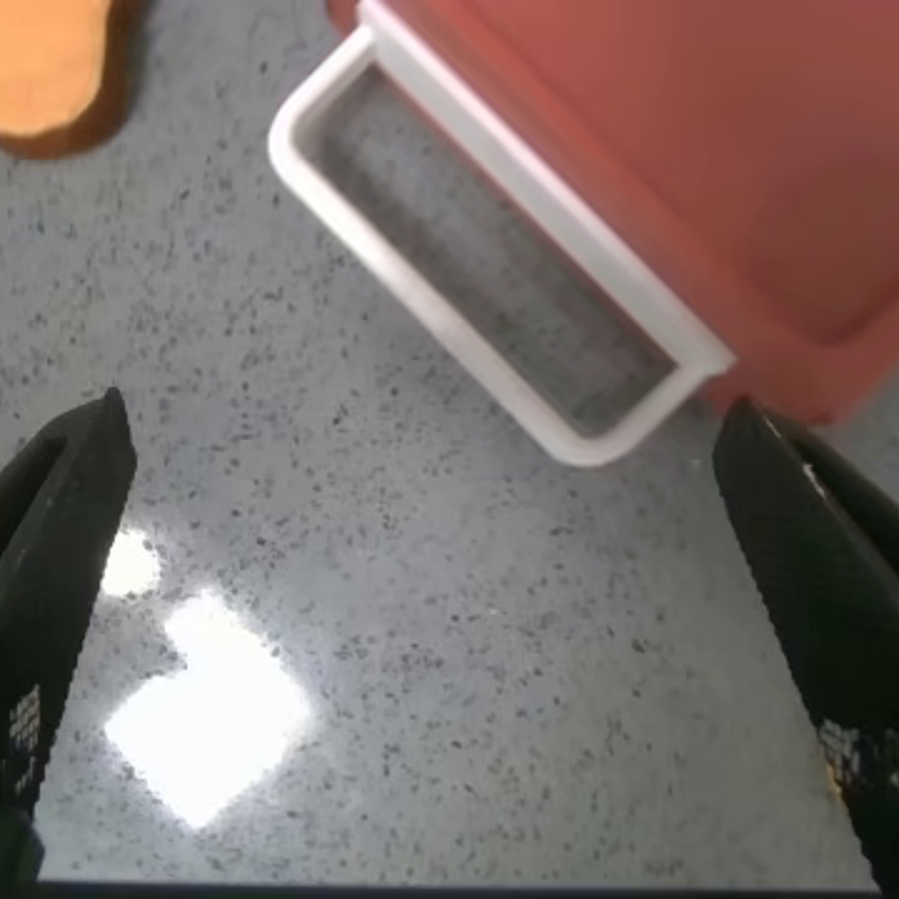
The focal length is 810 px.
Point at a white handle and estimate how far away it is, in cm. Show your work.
Location: (380, 41)
Endpoints: (315, 70), (658, 423)
Span in pixels = √((658 - 315)² + (423 - 70)²) = 492 px
True span ≈ 14.9 cm
Depth = focal length × true span / span in pixels = 810 × 14.9 / 492 = 24.5 cm
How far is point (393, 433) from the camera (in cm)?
29.2
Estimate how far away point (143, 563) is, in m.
0.298
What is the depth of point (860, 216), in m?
0.210
